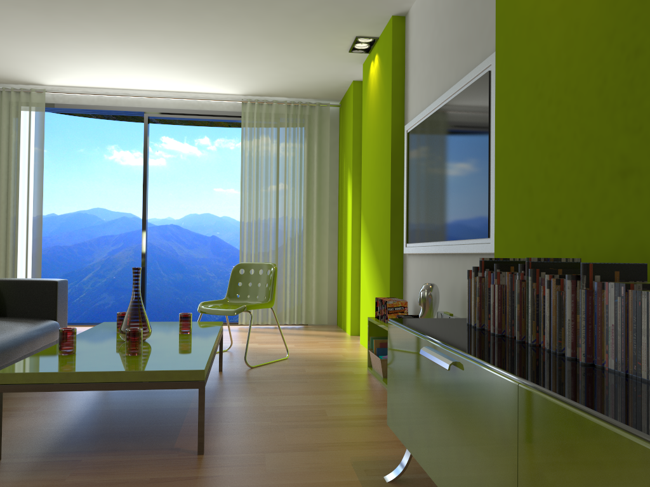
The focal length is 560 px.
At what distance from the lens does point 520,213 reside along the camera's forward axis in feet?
7.19

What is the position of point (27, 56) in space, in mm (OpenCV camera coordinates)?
(-2752, -1736, 5208)

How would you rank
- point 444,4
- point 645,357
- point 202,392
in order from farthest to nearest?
point 444,4 > point 202,392 > point 645,357

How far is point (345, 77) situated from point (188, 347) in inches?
147

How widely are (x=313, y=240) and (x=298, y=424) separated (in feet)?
12.8

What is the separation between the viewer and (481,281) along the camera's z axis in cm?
188

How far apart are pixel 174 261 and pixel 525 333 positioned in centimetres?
1150

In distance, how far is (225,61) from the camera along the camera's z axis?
5.28 metres

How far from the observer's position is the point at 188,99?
6.34 m

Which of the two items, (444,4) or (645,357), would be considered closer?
(645,357)

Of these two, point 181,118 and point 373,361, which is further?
point 181,118

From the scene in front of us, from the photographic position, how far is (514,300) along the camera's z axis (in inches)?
66.4

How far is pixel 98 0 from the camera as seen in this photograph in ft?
13.3

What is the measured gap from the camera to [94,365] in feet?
7.77

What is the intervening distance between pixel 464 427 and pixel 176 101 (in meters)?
5.85

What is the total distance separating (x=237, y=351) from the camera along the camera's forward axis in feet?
15.6

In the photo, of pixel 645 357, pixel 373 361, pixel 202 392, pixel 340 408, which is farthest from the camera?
pixel 373 361

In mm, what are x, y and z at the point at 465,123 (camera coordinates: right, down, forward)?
(736, -630, 2947)

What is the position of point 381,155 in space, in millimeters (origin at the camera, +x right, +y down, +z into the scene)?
(452, -713, 4531)

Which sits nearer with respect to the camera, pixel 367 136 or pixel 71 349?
pixel 71 349

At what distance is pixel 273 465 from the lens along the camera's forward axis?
86.5 inches

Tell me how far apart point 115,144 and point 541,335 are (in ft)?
39.3

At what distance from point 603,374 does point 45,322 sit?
362 centimetres
